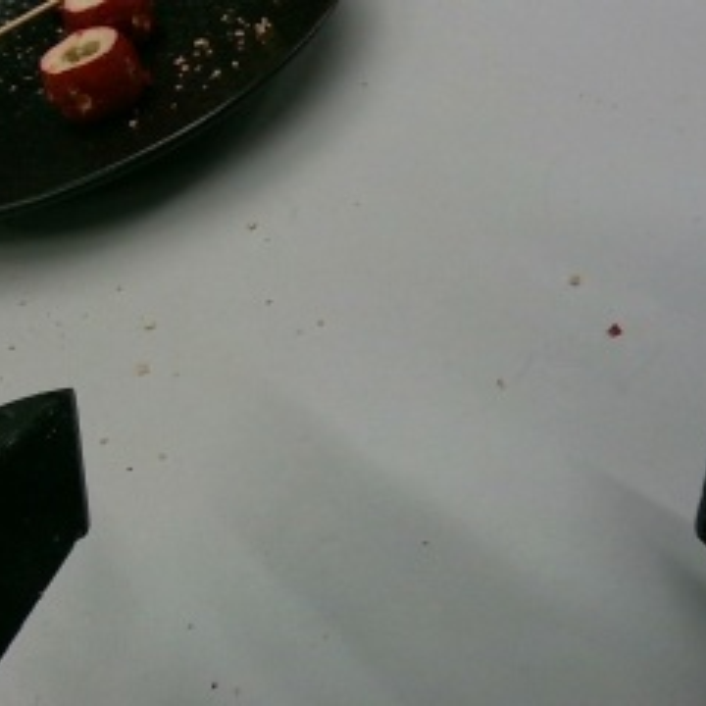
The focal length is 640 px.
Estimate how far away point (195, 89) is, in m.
0.198
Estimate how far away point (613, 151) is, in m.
0.163
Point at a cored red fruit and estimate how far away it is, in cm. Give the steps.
Position in the image: (95, 80)
Opposite edges: (47, 96), (137, 52)
Span in pixels = sqrt((137 - 47)^2 + (96 - 52)^2) = 100 px
True span: about 3.1 cm
Distance = focal length * true span / span in pixels = 640 * 3.1 / 100 = 19.8 cm
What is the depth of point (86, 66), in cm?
18.9
